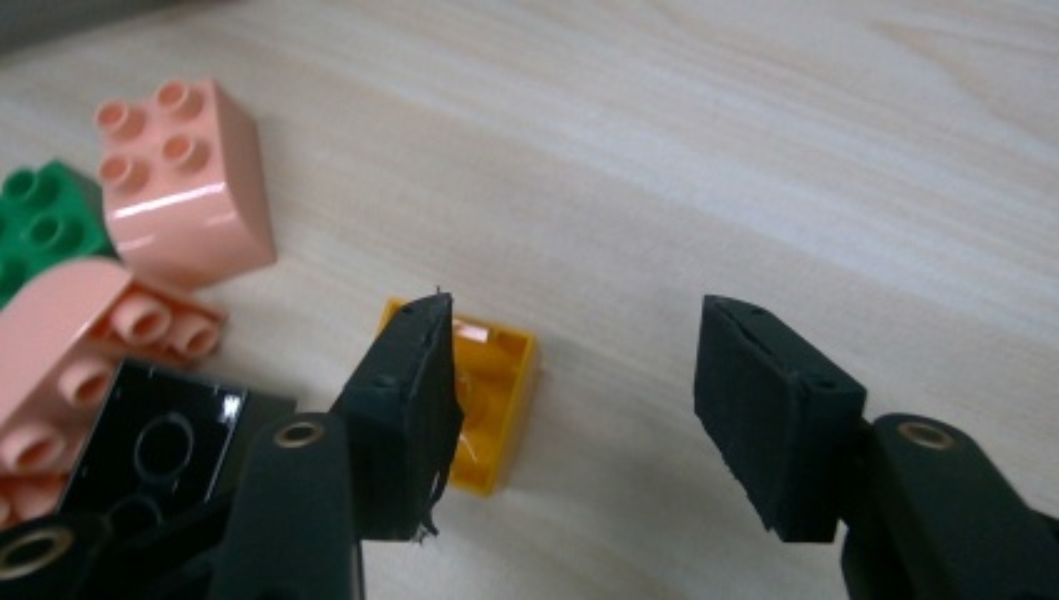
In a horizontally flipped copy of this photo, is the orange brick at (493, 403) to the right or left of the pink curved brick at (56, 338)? Left.
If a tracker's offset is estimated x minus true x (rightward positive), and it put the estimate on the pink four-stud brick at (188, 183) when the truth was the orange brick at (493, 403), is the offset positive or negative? Negative.
